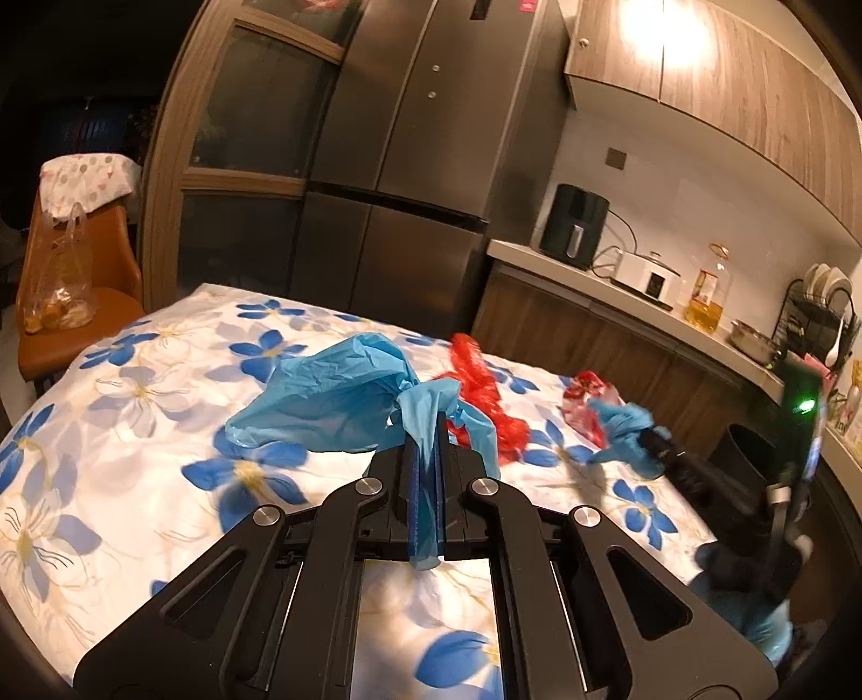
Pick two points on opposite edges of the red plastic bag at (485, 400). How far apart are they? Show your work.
Physical size ≈ 12.1 cm
Edge pixels: (451, 346), (519, 455)
Size in the image = √((519 − 451)² + (455 − 346)²) = 128 px
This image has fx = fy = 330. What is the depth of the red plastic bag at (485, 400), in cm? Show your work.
Distance from the camera = focal length × physical size / size in the image = 330 × 12.1 / 128 = 31.2 cm
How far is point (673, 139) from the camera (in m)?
0.89
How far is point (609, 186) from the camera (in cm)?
115.2
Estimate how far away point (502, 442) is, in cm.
27.2
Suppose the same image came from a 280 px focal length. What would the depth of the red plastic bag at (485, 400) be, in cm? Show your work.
Distance from the camera = focal length × physical size / size in the image = 280 × 12.1 / 128 = 26.5 cm
